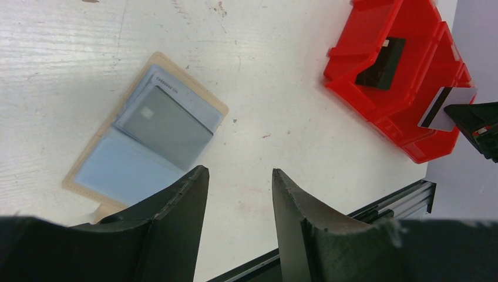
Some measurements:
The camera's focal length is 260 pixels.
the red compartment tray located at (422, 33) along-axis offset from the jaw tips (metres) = 0.306
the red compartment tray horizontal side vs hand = right
